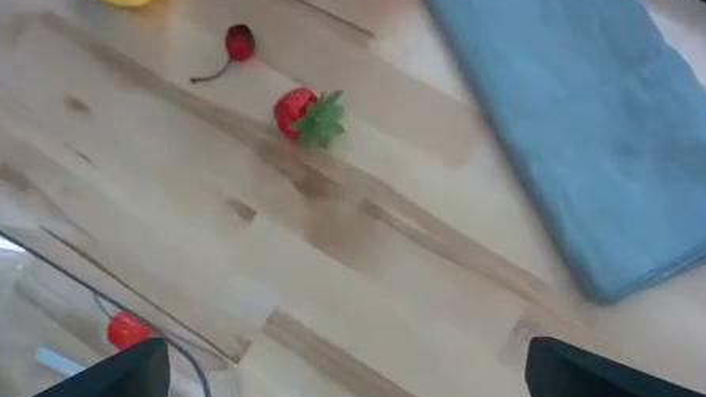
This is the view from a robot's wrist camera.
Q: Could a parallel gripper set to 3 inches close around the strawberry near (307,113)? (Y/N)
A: Y
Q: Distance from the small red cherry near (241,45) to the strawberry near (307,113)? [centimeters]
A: About 7.5 centimeters.
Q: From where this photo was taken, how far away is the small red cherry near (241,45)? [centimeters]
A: I'd say 34.2 centimeters.
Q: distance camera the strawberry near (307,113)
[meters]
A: 0.315 meters, roughly.
